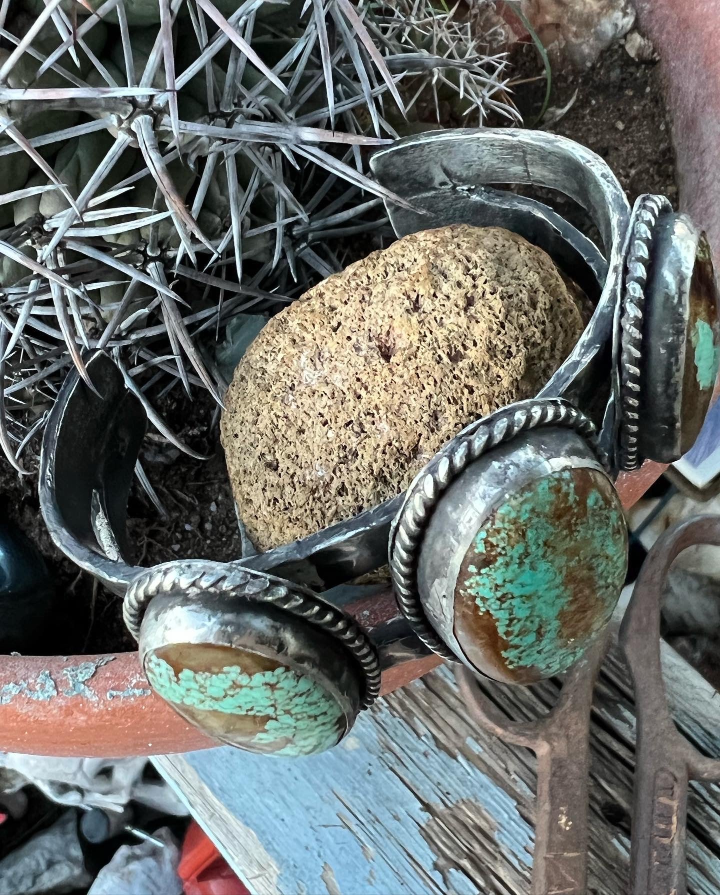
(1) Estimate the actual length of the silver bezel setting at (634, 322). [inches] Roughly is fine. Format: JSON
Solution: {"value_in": 1}
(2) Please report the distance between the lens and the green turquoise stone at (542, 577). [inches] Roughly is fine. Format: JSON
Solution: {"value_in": 4}
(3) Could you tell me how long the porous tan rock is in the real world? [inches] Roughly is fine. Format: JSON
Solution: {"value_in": 2}
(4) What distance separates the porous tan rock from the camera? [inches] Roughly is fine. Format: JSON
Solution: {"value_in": 5}
